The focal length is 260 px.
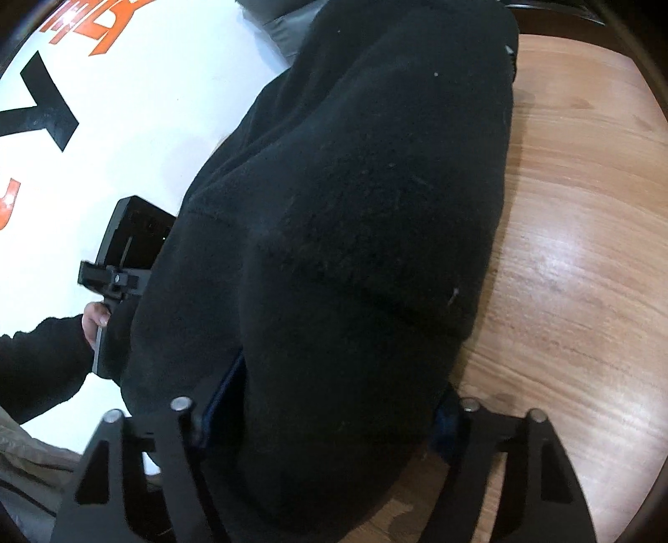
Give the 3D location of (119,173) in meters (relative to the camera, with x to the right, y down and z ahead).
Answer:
(-0.657, -0.350, 0.567)

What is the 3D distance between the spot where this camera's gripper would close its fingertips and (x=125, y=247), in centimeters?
22.9

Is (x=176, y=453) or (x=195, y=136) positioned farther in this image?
(x=195, y=136)

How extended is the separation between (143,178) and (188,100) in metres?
0.310

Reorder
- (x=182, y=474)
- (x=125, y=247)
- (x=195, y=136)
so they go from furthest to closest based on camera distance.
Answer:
(x=195, y=136) > (x=125, y=247) > (x=182, y=474)

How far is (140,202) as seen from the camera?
205 mm

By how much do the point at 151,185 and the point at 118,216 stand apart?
64.7 cm

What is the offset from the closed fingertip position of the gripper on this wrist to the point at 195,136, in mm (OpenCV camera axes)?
(-441, -536, 562)

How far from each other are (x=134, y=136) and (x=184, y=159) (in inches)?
8.42

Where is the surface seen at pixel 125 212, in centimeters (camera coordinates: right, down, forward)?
(-19.6, -7.0, 19.1)

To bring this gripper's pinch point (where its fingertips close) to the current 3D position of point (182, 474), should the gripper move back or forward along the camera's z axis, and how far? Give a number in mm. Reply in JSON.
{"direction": "back", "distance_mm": 87}

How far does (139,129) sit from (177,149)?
0.166 m

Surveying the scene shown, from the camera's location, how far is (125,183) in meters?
0.596

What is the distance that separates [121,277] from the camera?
18.6 centimetres

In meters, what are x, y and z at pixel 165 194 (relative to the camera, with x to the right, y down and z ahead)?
(-0.529, -0.294, 0.699)

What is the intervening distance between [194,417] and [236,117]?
0.981 metres

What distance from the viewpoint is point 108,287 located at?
18.3 centimetres

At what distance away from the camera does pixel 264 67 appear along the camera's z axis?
717mm

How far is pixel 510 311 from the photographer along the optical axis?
82 millimetres

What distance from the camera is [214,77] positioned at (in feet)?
2.073

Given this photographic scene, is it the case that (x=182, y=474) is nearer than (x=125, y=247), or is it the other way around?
(x=182, y=474)

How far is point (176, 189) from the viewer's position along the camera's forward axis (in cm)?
72.0

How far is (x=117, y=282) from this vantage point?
18.5 centimetres

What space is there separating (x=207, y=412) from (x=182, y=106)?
95.2 centimetres

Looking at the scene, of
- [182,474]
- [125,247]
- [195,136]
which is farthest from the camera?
[195,136]
